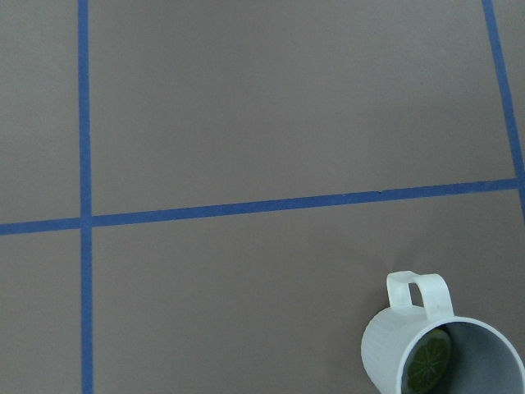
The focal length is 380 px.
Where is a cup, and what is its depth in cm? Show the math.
Position in the image: (486, 364)
Endpoints: (364, 332), (499, 332)
Size in pixels = 499 − 364 = 135 px
Real size ≈ 10.2 cm
Depth = focal length × real size / size in pixels = 380 × 10.2 / 135 = 28.7 cm
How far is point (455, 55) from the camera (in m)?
0.371
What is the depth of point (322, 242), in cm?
34.5
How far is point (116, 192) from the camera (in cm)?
34.9
